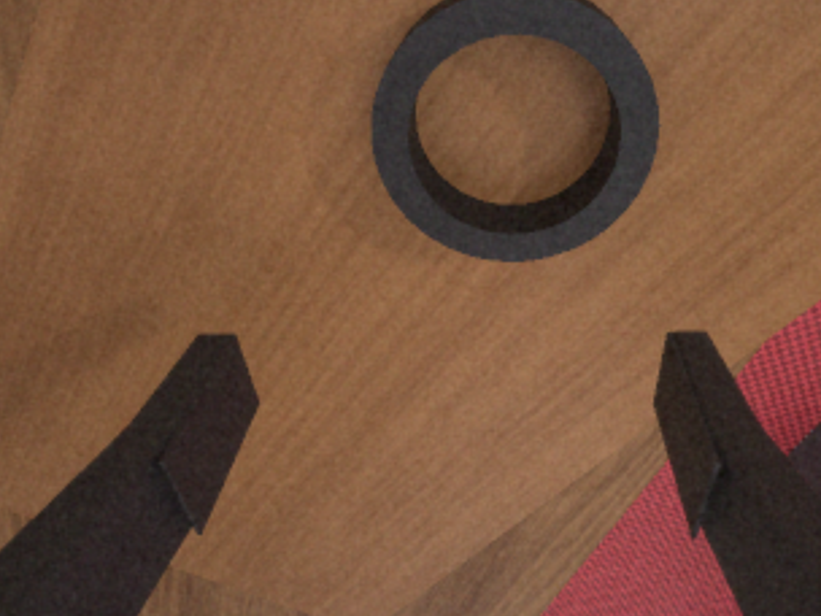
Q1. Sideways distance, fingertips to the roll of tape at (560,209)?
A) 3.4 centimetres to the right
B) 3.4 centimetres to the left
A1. A

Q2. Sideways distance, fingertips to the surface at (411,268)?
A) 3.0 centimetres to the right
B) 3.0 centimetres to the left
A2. B

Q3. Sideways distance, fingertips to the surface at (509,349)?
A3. 1.6 centimetres to the right

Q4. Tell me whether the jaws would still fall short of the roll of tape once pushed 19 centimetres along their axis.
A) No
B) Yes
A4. A

